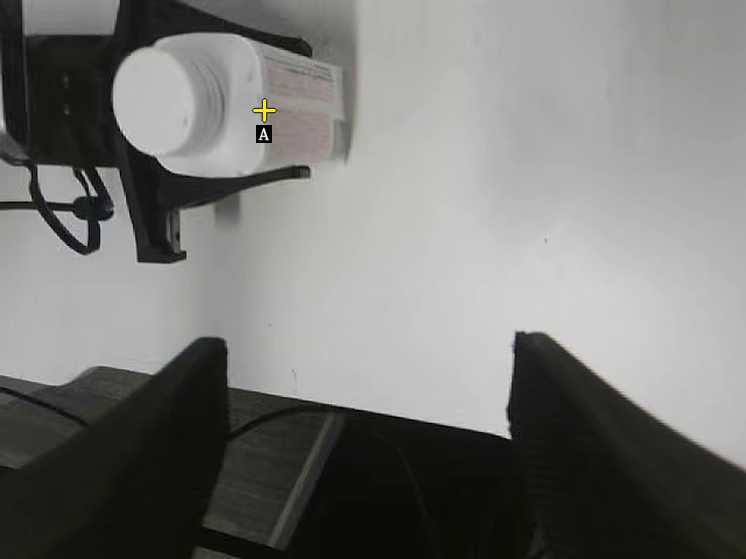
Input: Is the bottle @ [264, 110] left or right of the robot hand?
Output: Left.
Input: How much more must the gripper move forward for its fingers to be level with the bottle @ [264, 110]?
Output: Approximately 0.150 meters.
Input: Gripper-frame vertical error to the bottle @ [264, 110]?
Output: Up 0.030 meters.
